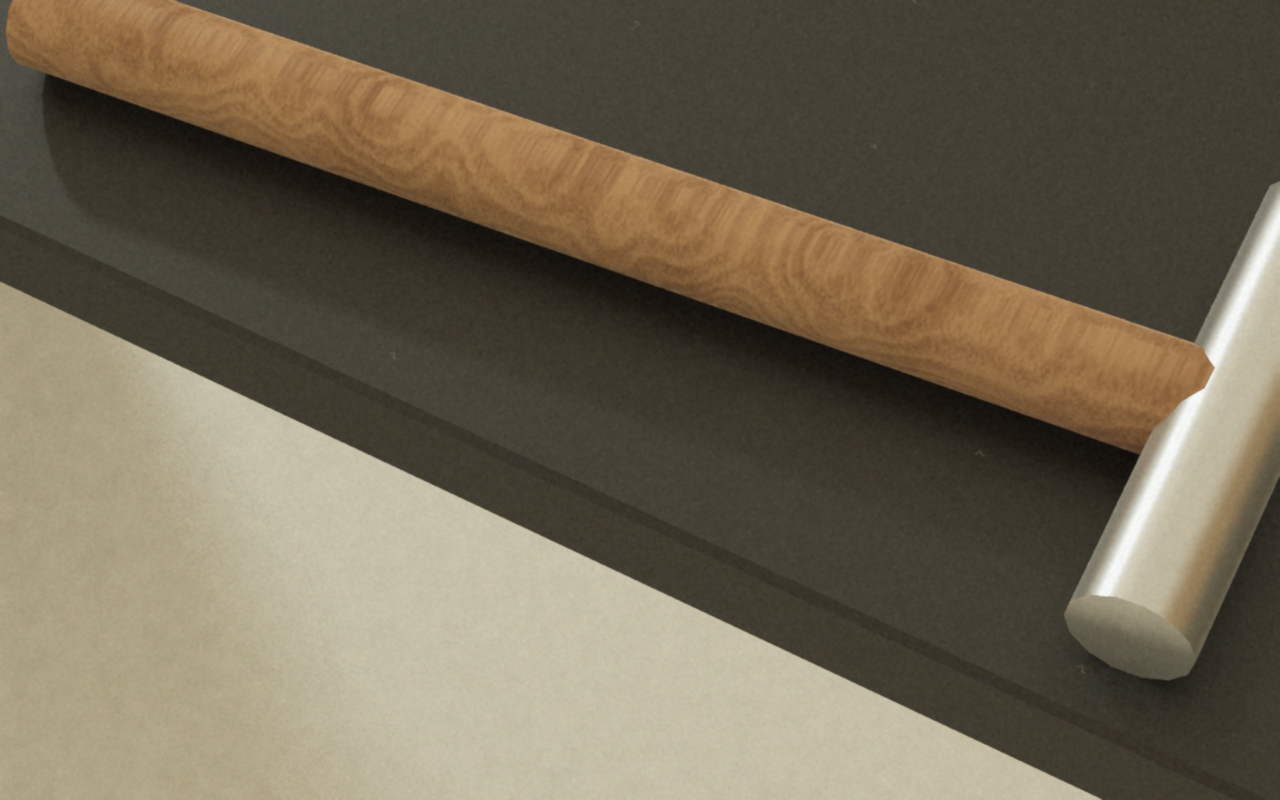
### What is the depth value of pixel [1121, 378]? Reply in plain English.
I'd estimate 0.654m.

### is pixel [1021, 306] closer than 1m to the camera
Yes.

### From where this photo was taken, how far away is pixel [935, 338]? Reply in plain English.
I'd say 0.667m.

### Check if pixel [377, 655] is closer to camera than pixel [762, 540].
No.

### How far back from the lens is pixel [1053, 749]? Reply in plain English.
The camera is 0.652m from pixel [1053, 749].

### What's the camera's distance to pixel [680, 303]? Reply in plain English.
Approximately 0.703m.

